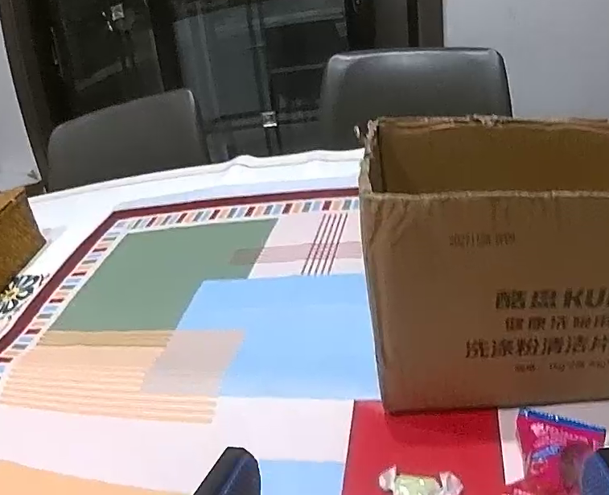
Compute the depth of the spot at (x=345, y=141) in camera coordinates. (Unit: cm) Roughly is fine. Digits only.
97
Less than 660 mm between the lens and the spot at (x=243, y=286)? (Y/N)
Y
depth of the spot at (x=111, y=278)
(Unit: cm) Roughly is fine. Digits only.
54
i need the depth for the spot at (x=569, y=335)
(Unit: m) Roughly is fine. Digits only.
0.24
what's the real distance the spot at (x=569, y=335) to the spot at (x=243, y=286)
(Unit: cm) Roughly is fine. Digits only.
31
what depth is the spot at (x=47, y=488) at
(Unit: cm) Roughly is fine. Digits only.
30
